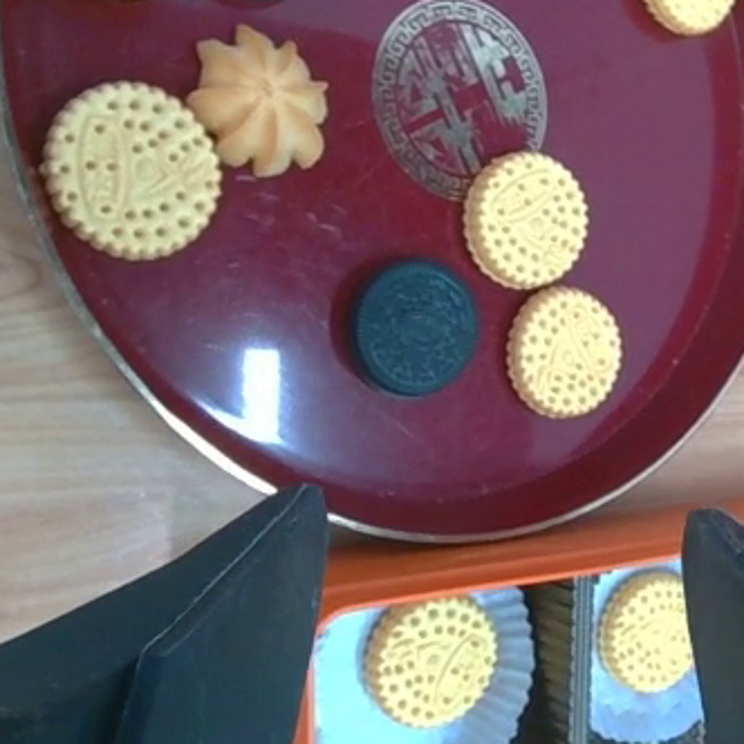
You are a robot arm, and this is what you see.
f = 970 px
With the gripper at the image centre, which of its sides is less likely to bump the golden cookie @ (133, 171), left or right?
right
Which border of the image, left or right, is farther from the golden cookie?
right
